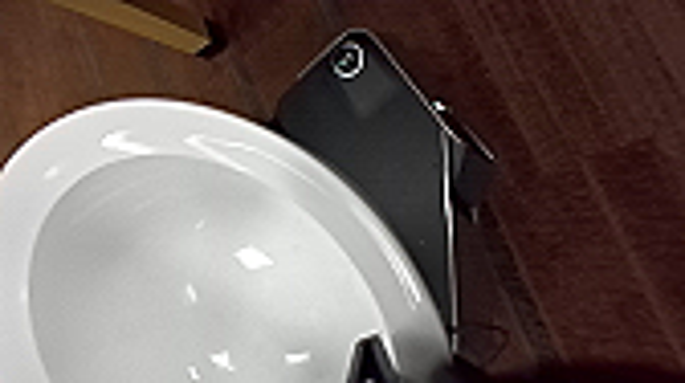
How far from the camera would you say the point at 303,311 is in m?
0.17

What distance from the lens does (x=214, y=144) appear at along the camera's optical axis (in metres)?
0.15

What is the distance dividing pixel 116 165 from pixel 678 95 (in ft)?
2.77

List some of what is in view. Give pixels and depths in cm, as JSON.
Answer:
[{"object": "white bowl", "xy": [173, 254], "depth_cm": 17.9}]

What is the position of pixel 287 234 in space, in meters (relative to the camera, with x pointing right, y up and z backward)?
(-0.025, -0.020, -0.170)

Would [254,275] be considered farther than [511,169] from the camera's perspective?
No

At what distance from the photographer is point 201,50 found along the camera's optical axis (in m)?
1.10

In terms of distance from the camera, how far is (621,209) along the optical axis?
679mm

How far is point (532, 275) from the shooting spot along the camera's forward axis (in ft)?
2.45

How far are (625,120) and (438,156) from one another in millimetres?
416

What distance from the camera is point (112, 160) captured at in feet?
0.51

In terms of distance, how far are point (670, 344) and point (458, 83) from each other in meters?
0.62

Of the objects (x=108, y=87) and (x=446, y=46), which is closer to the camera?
(x=446, y=46)

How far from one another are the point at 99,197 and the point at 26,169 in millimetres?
30

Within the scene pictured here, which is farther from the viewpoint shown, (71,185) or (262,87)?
(262,87)

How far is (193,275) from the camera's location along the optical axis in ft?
0.59

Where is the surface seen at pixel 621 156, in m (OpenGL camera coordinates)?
(0.513, 0.063, -0.675)

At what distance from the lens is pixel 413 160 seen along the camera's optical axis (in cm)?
53.8
